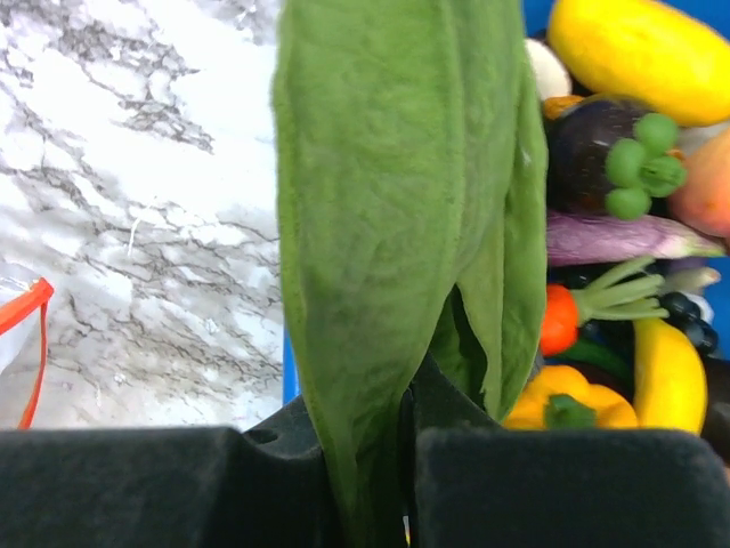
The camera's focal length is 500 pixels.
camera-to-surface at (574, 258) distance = 27.0 centimetres
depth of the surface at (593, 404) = 24.7 centimetres
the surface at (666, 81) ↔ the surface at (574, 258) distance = 10.3 centimetres
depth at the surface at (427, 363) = 11.0 centimetres
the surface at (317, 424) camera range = 7.8 centimetres
